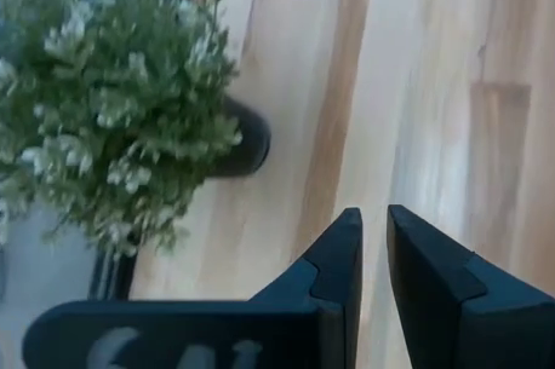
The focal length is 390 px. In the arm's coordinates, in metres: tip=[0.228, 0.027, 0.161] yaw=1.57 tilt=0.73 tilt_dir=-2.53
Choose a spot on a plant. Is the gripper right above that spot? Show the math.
Plant: pixel (87, 91)
Going straight down, the gripper lands at: (472, 235)
Error right in the image ≈ -0.144 m
Error up in the image ≈ 0.067 m
Image right, in the arm's axes = (cos(yaw), sin(yaw)) = (cos(1.57), sin(1.57)) = (0.001, 1.000)
Image up, in the arm's axes = (-sin(yaw), cos(yaw)) = (-1.000, 0.001)
Move = error right * image right + error up * image up = -0.144 * (0.001, 1.000) + 0.067 * (-1.000, 0.001) = (-0.067, -0.144) m
Goal = tip + move = (0.228, 0.027) + (-0.067, -0.144) = (0.161, -0.117) m
Distance to move = sqrt((-0.067)^2 + (-0.144)^2) = 0.159 m
Lined up (within 0.02 m)? 0.159 >= 0.02, so no
